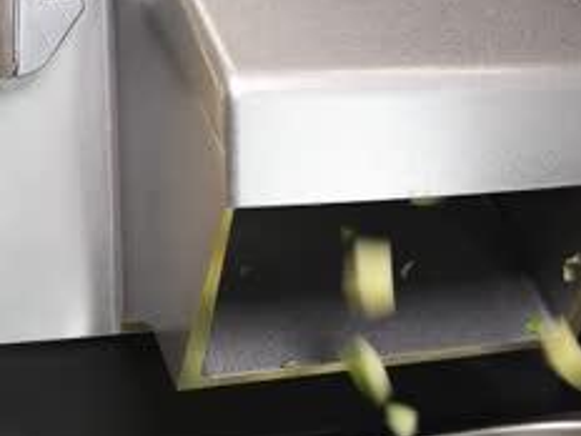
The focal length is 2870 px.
The z-distance from the camera to the spot at pixel (539, 286) is 49.5 inches.
In this image, the depth of the sliced zucchini near (369, 279) is roughly 47.3 inches.
The z-distance from the camera to the spot at pixel (369, 116) is 43.7 inches.
Taking depth into account, the spot at pixel (369, 116) and the sliced zucchini near (369, 279) are 4.4 inches apart.
In this image, the depth of the spot at pixel (316, 161) is roughly 43.5 inches.
